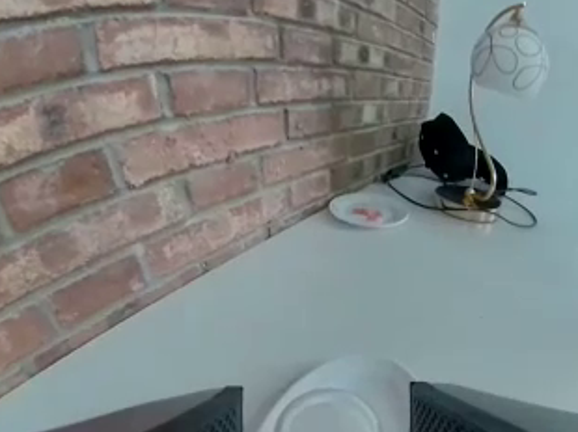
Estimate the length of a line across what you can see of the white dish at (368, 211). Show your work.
Real size: about 15.3 cm
Opposite edges: (330, 210), (407, 210)
Size in pixels = 407 - 330 = 77 px
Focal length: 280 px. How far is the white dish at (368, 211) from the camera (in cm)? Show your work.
Depth = focal length * real size / size in pixels = 280 * 15.3 / 77 = 55.6 cm
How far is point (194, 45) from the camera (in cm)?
24.4
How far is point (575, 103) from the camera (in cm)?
58.3
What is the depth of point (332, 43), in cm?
40.6
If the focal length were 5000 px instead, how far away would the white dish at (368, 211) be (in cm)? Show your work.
Depth = focal length * real size / size in pixels = 5000 * 15.3 / 77 = 993.5 cm
